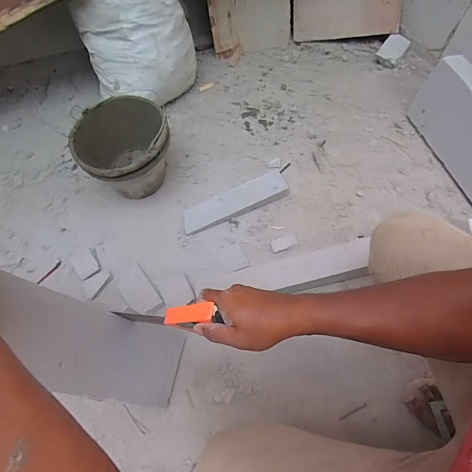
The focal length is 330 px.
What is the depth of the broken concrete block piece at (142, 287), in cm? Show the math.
Edges: (128, 267), (156, 313)
Physical size: about 13.5 cm
Apparent size = sqrt((156 - 128)^2 + (313 - 267)^2) = 54 px
Distance from the camera = focal length * physical size / apparent size = 330 * 13.5 / 54 = 82.5 cm
